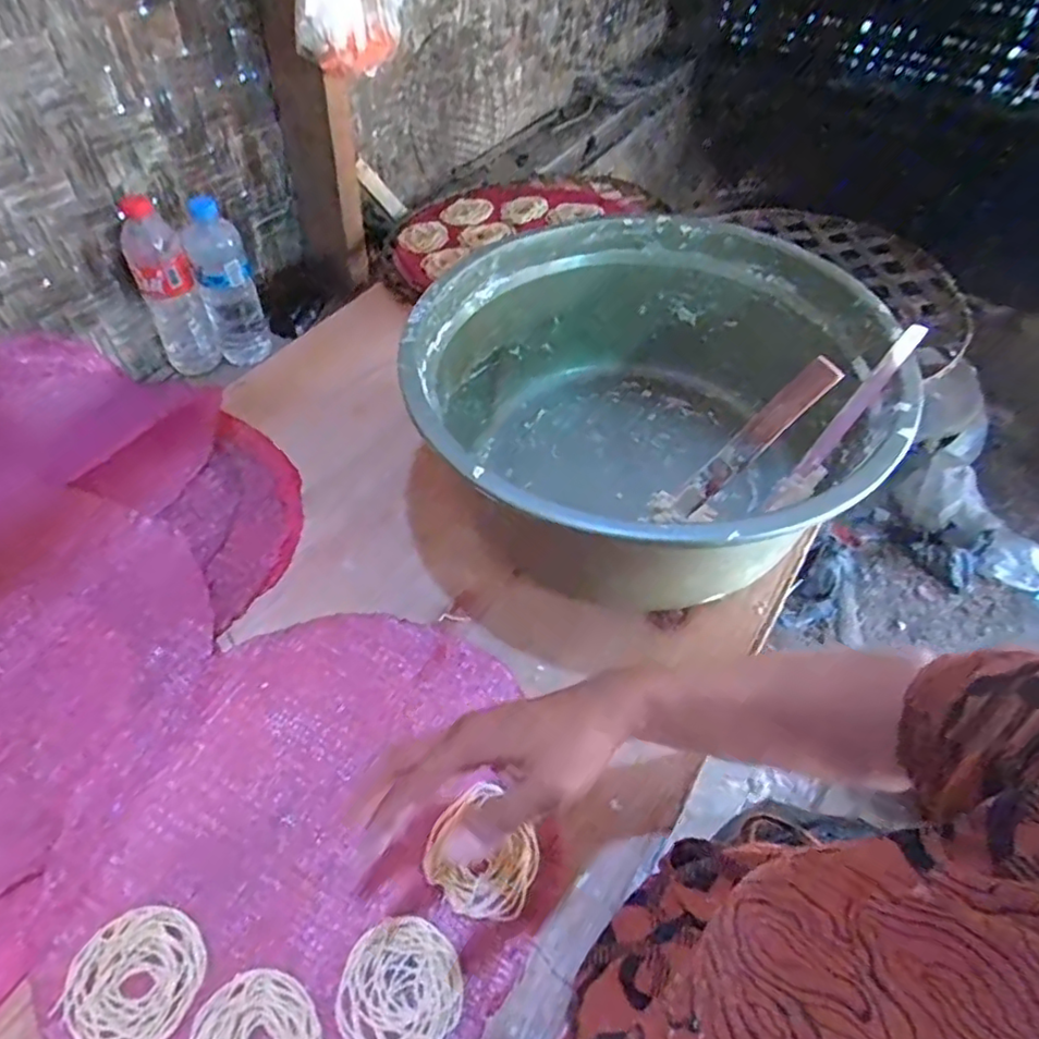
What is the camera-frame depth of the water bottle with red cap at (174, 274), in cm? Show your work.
Edge pixels: (128, 195), (206, 374)
Real size across the view: about 24.9 cm
Size in the image = sqrt((206 - 128)^2 + (374 - 195)^2) = 195 px
Focal length: about 670 px
Depth = focal length * real size / size in the image = 670 * 24.9 / 195 = 85.6 cm
